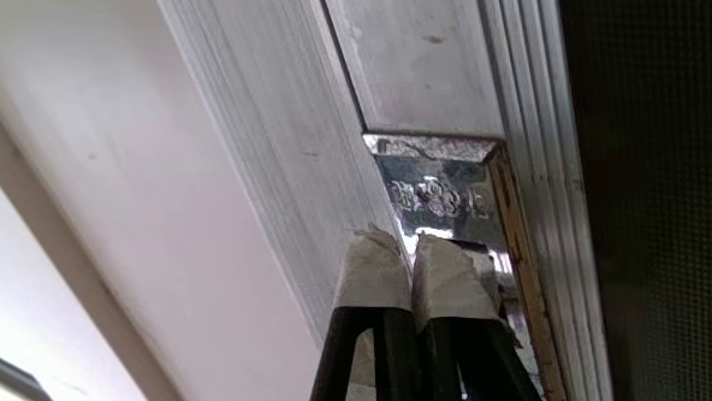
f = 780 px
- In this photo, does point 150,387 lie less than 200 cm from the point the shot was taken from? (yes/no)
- Yes
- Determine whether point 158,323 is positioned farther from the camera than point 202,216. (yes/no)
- Yes
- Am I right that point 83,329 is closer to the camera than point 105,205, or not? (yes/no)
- No
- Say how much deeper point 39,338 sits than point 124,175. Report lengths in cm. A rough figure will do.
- Approximately 39 cm
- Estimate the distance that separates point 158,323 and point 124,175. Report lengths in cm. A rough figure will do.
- Approximately 24 cm
